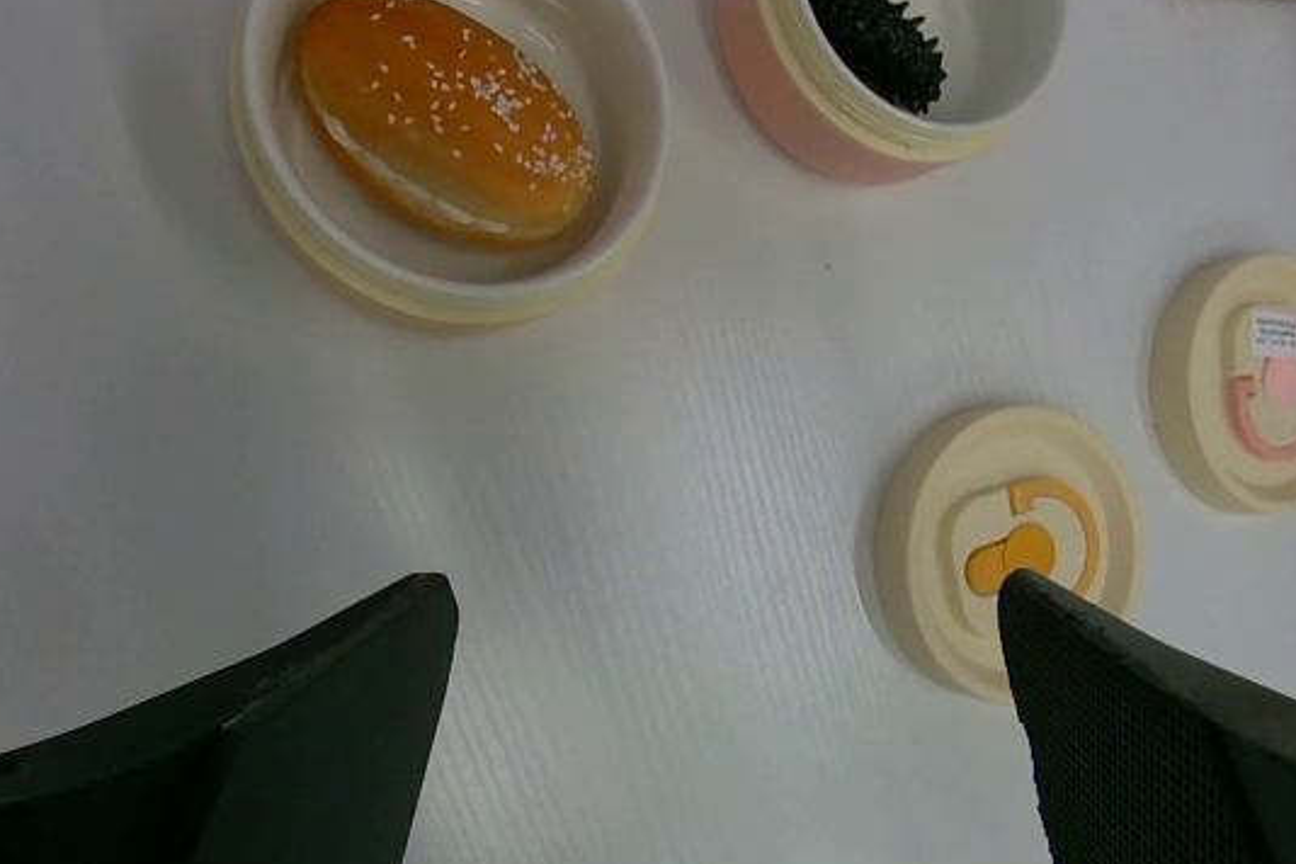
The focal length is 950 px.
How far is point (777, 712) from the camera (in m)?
0.337
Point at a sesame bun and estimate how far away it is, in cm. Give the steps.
Pixel: (433, 108)
Edge pixels: (386, 201), (498, 34)
Apparent size = sqrt((498 - 386)**2 + (201 - 34)**2) = 201 px
Physical size ~ 5.3 cm
Depth = focal length * physical size / apparent size = 950 * 5.3 / 201 = 25.0 cm
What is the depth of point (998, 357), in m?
0.375
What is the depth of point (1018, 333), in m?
0.378
